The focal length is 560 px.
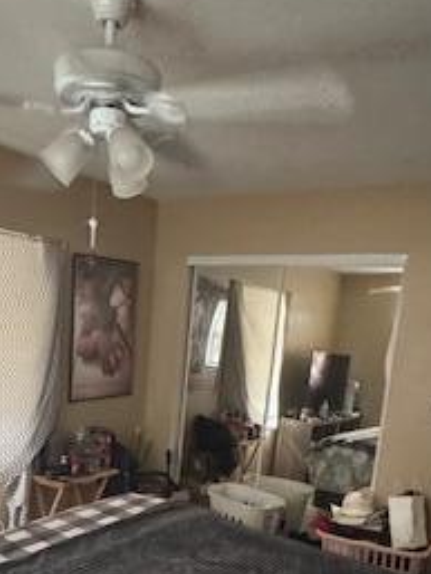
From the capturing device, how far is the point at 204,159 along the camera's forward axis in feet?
9.93

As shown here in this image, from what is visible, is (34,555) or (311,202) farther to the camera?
(311,202)

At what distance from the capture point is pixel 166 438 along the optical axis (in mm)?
3902

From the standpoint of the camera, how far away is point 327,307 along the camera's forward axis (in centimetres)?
370

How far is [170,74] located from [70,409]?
7.04 ft

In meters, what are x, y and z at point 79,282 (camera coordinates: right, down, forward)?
(-0.84, 0.02, 3.47)

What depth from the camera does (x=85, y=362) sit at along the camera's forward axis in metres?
3.52

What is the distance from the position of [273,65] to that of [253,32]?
22cm

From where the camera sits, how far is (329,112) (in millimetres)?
2331

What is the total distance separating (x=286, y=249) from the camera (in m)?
3.60

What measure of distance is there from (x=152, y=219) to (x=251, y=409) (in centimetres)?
150

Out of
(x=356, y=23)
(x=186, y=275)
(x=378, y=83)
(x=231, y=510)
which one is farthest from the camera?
(x=186, y=275)

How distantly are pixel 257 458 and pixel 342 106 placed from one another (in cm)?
246

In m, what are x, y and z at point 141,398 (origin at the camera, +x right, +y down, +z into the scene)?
(-0.55, 0.85, 4.00)

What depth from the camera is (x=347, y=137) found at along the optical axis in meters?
2.59

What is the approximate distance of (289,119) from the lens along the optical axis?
2.42 meters

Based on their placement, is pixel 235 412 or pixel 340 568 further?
pixel 235 412

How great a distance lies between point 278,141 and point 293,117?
0.30 meters

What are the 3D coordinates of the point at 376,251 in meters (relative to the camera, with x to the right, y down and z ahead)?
(0.87, -0.13, 3.30)

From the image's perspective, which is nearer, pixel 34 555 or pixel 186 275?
pixel 34 555

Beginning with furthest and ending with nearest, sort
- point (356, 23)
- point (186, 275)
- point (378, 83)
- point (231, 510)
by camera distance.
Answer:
point (186, 275), point (231, 510), point (378, 83), point (356, 23)

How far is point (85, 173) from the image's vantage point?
11.3 ft

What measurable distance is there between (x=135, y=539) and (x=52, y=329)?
60.5 inches
